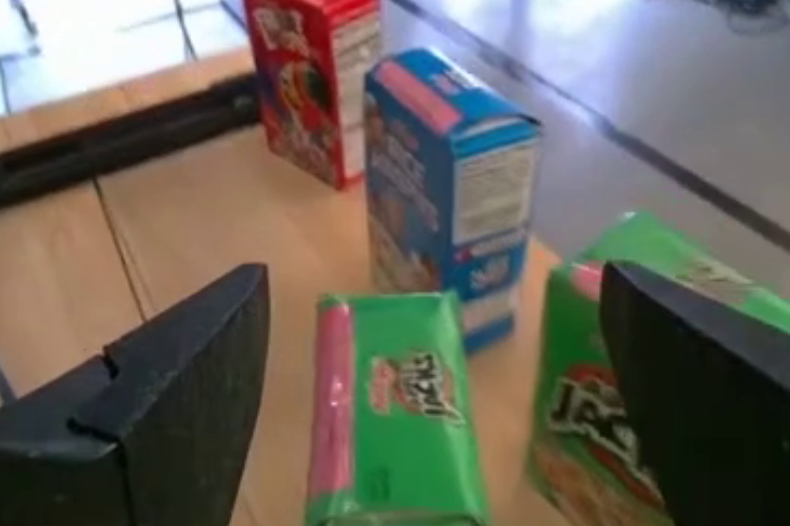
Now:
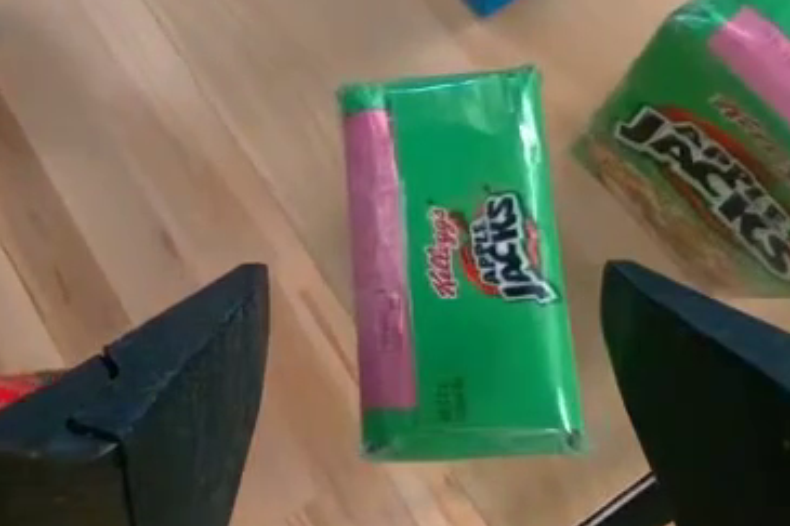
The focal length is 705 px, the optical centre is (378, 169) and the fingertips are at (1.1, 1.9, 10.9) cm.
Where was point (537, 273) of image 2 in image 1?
[450, 403]
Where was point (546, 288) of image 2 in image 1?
[456, 414]
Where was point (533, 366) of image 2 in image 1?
[445, 465]
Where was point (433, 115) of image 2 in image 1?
[381, 308]
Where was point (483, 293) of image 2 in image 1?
[409, 411]
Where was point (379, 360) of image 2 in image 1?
[326, 456]
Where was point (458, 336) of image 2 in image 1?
[387, 437]
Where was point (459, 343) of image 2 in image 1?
[388, 442]
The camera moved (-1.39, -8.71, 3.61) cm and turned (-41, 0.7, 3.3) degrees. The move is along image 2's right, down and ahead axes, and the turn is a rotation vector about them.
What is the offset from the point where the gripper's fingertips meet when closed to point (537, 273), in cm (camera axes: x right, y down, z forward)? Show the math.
Match in image 1: (450, 403)
Lens distortion: small
Corrected for the turn = (450, 403) rotated by (41, -0.7, -3.3) degrees = (441, -129)
Shift in y = -129 - 273 = -402 px
Pixels from centre = -129 - 169 = -298 px
Depth = (focal length * move down - pixels from centre * move ahead) / shift = (705 * (-8.71) - (-298) * 3.61) / (-402) = (-6140.55 - (-1075.78)) / (-402) = -5064.77 / (-402) = 12.6 cm
Right of the camera = (x - centre x) * depth / focal length = (537 - 378) * 12.6 / 705 = 2.8 cm
Down from the camera = (y - centre y) * depth / focal length = (273 - 169) * 12.6 / 705 = 1.9 cm
From the fingertips = (right, down, depth) - fingertips = (2.8, 1.9, 12.6) - (1.1, 1.9, 10.9) = (1.7, 0.0, 1.7) cm
Would the fingertips close on that exact spot? no
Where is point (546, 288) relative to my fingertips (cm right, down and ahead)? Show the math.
Match in image 1: (456, 414)
Lens distortion: small
Corrected for the turn = (456, 414) rotated by (41, -0.7, -3.3) degrees = (447, -118)
Shift in y = -118 - 288 = -406 px
Pixels from centre = -118 - 169 = -287 px
Depth = (focal length * move down - pixels from centre * move ahead) / shift = (705 * (-8.71) - (-287) * 3.61) / (-406) = (-6140.55 - (-1036.07)) / (-406) = -5104.48 / (-406) = 12.6 cm
Right of the camera = (x - centre x) * depth / focal length = (546 - 378) * 12.6 / 705 = 3.0 cm
Down from the camera = (y - centre y) * depth / focal length = (288 - 169) * 12.6 / 705 = 2.1 cm
From the fingertips = (right, down, depth) - fingertips = (3.0, 2.1, 12.6) - (1.1, 1.9, 10.9) = (1.9, 0.2, 1.7) cm
Would the fingertips close on that exact spot? maybe
